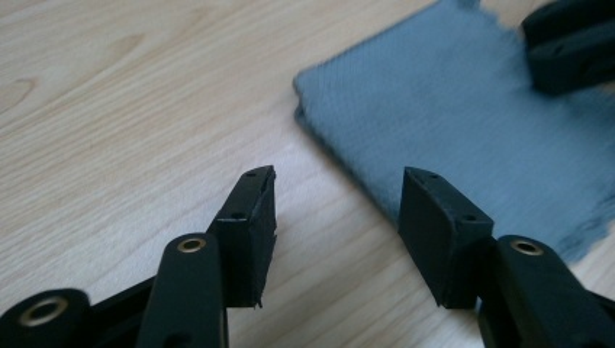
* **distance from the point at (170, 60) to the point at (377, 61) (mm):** 97
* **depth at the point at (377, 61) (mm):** 143
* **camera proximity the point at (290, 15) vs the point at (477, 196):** point at (477, 196)
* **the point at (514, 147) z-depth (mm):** 130
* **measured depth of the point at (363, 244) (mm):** 112
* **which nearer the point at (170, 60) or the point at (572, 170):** point at (572, 170)
